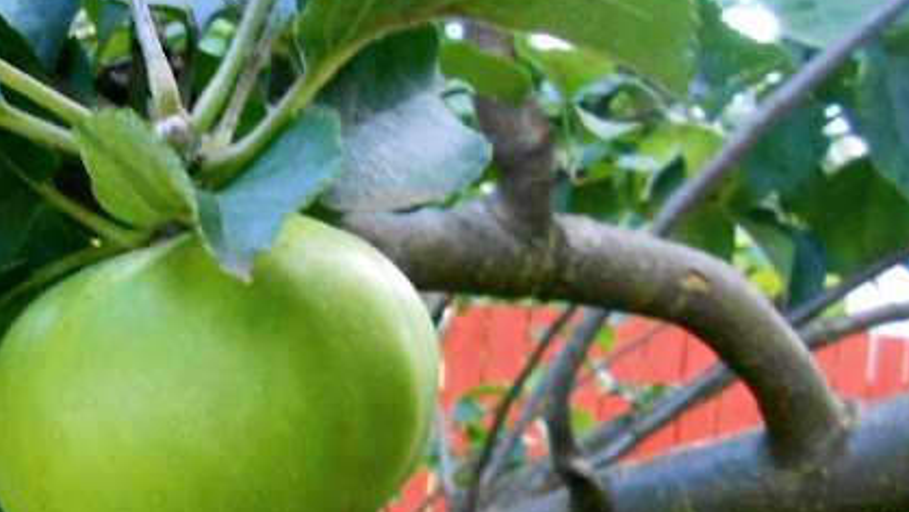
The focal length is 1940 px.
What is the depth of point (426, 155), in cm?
36.6
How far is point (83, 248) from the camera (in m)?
0.367
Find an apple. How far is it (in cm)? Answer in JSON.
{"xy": [209, 408], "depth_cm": 33.2}
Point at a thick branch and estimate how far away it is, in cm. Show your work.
Location: (628, 289)
Edge pixels: (350, 220), (845, 411)
Size in pixels = √((845 − 350)² + (411 − 220)²) = 531 px
Physical size ≈ 12.6 cm
Depth = focal length × physical size ÷ size in pixels = 1940 × 12.6 ÷ 531 = 46.0 cm
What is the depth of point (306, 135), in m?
0.315
